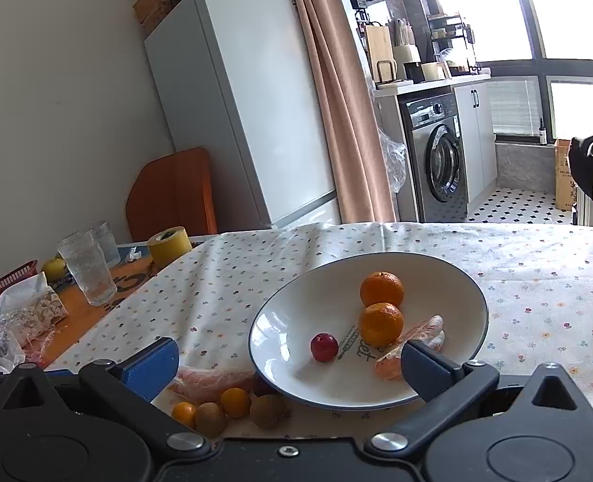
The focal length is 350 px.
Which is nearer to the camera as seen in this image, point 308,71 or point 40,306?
point 40,306

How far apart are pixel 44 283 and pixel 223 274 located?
0.37 meters

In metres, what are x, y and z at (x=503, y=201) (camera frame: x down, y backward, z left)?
(-0.302, -2.189, -1.499)

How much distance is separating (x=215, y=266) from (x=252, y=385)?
0.968 ft

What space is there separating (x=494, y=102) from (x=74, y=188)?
9.356 ft

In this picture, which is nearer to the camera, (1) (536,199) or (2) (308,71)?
(2) (308,71)

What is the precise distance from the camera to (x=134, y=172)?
1.33 metres

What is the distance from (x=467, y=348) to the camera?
22.5 cm

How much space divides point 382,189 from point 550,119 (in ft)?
5.93

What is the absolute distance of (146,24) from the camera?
3.793 feet

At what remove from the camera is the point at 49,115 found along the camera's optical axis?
1047 millimetres

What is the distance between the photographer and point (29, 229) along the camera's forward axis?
3.441 feet

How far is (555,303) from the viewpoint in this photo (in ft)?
0.88

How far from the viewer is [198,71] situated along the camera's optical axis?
104.7cm

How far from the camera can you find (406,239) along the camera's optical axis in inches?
18.65

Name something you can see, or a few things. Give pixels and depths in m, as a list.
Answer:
- plate (441, 276): 0.316 m

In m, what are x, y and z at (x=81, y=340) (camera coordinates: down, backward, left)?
(0.140, -0.416, 0.309)

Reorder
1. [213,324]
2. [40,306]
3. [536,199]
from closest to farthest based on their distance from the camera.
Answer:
[213,324] < [40,306] < [536,199]
